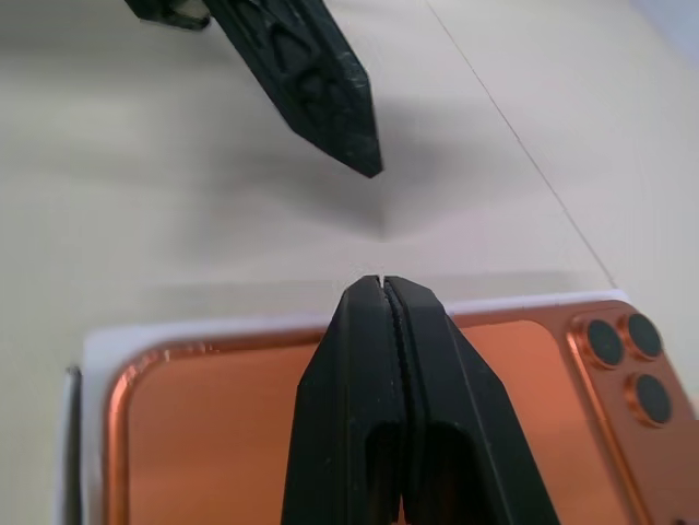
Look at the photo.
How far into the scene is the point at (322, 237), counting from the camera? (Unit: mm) It's about 164 millimeters away.
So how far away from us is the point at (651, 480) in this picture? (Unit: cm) It's about 12.6 centimeters away.
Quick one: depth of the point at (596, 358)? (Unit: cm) The point at (596, 358) sits about 13.8 centimeters away.
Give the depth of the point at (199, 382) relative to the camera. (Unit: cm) Close to 9.5 centimeters.
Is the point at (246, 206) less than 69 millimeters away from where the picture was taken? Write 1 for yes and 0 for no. 0
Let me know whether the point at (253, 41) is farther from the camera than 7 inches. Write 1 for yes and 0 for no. 0
